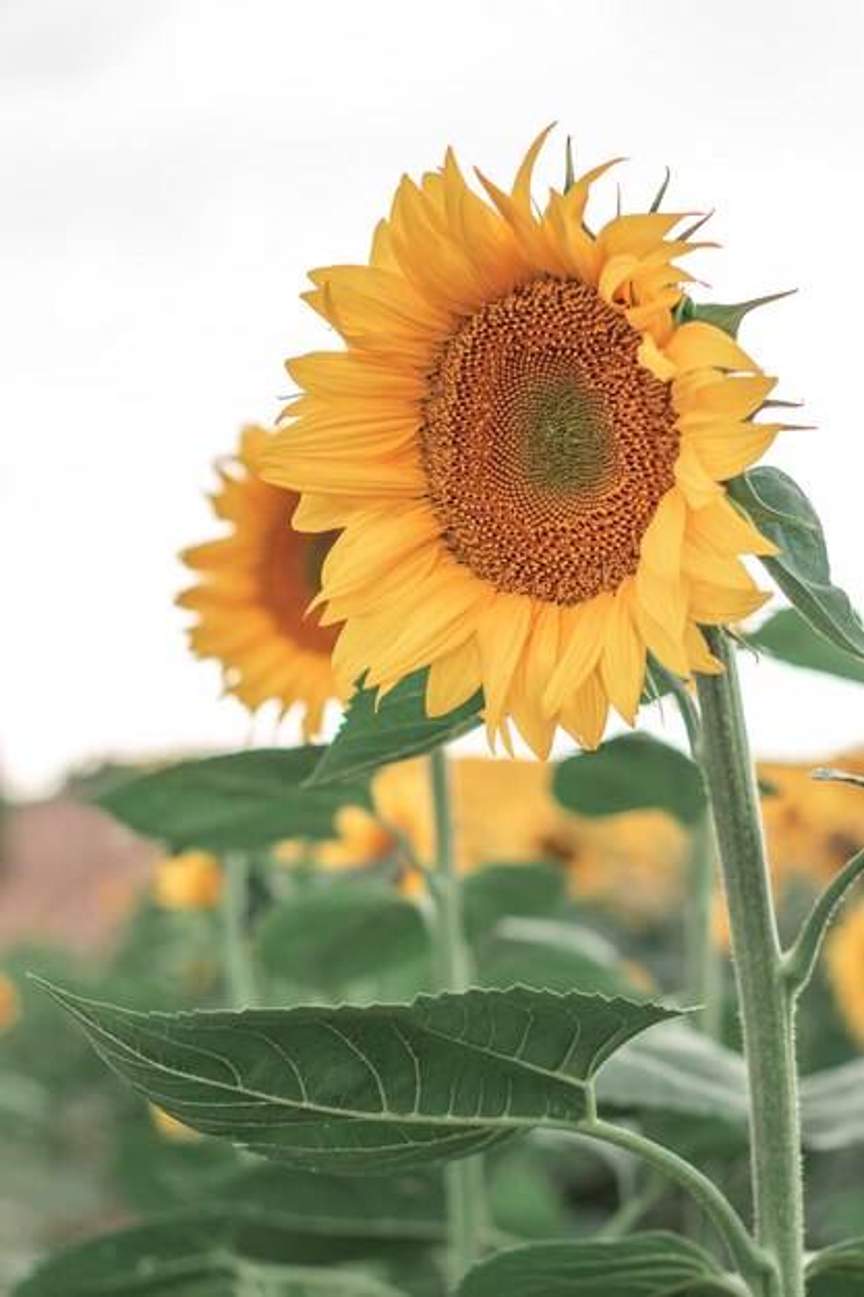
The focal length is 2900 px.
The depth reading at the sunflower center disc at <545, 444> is 38 in.
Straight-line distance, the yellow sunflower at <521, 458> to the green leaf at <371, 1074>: 9 in.
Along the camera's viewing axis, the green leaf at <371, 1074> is 35 in out.
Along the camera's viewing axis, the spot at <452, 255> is 36 in out.
